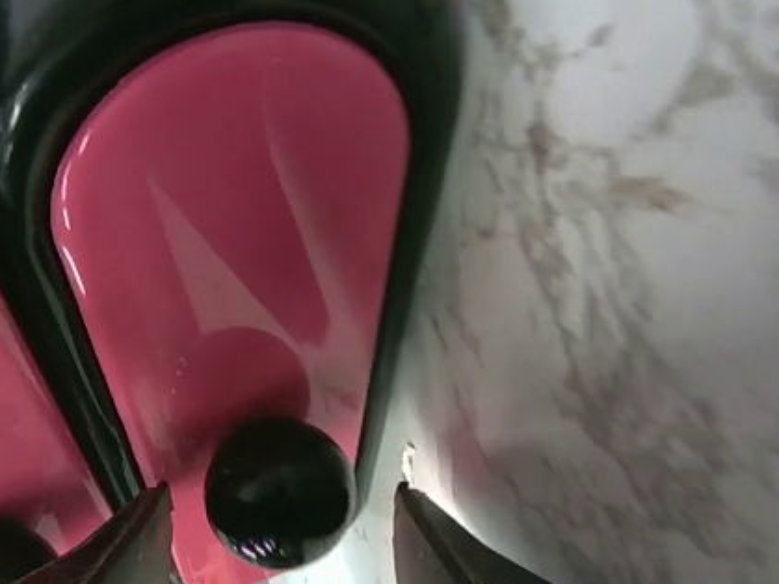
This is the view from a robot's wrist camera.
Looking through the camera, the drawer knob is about fourteen centimetres away.
